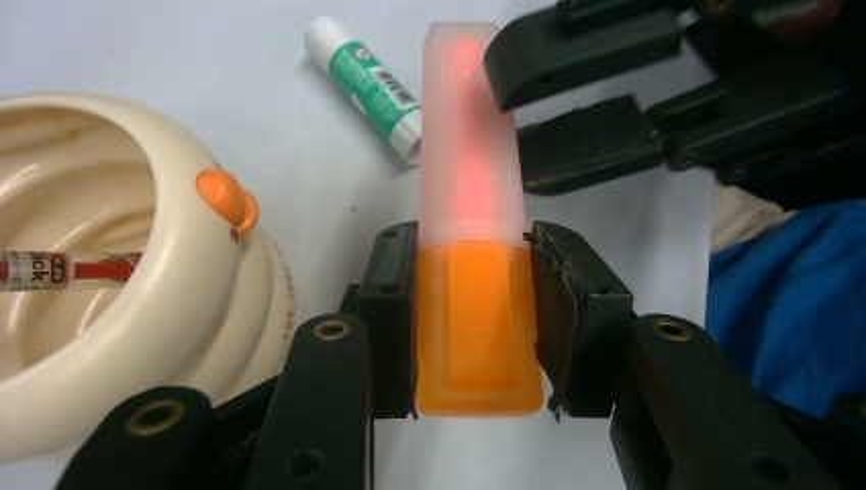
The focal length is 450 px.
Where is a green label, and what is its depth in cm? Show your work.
Position in the image: (362, 76)
Endpoints: (354, 102), (387, 71)
Size in the image = √((387 − 354)² + (102 − 71)²) = 45 px
Real size ≈ 2.3 cm
Distance = focal length × real size ÷ size in the image = 450 × 2.3 ÷ 45 = 23.0 cm
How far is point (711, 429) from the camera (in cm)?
5.1
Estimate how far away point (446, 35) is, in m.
0.118
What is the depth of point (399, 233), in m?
0.095
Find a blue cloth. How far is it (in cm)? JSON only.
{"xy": [785, 301], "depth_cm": 22.3}
